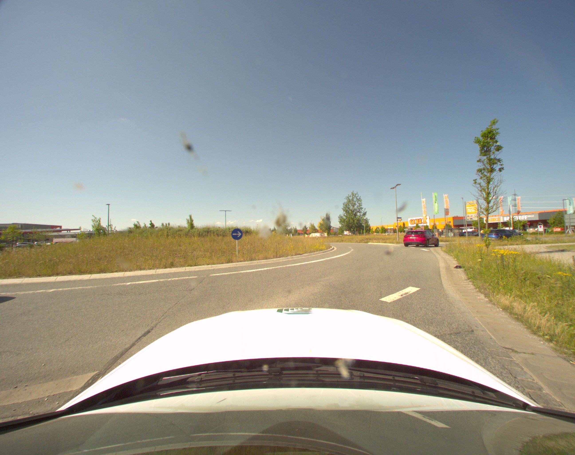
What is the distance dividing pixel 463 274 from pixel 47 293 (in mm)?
11757

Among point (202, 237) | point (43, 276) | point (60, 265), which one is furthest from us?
point (202, 237)

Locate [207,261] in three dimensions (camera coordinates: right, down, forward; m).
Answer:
(-3.75, 1.53, 9.59)

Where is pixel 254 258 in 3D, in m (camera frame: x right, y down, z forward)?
(-1.85, 1.60, 10.76)

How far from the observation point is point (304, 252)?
13035mm

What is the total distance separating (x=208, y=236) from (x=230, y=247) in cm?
310

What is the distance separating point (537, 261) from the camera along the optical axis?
6.90 meters

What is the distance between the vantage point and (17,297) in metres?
5.37

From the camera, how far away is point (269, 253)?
11.5 meters

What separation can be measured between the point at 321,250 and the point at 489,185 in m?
9.21

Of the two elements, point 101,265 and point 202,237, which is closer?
point 101,265

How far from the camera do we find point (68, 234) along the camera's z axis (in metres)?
72.0

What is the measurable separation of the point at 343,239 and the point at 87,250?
108ft

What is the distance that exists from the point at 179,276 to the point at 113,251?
701 centimetres

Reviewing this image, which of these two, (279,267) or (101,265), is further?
(101,265)

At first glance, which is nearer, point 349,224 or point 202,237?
point 202,237

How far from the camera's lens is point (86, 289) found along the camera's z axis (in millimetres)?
5979

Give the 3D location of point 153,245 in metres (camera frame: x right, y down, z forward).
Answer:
(-8.06, 1.10, 12.53)

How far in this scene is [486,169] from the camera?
10.2m

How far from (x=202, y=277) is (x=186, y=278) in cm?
49

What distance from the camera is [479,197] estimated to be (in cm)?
1044

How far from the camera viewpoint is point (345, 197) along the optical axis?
165ft

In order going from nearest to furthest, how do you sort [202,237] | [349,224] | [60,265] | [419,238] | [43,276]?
[43,276]
[60,265]
[202,237]
[419,238]
[349,224]
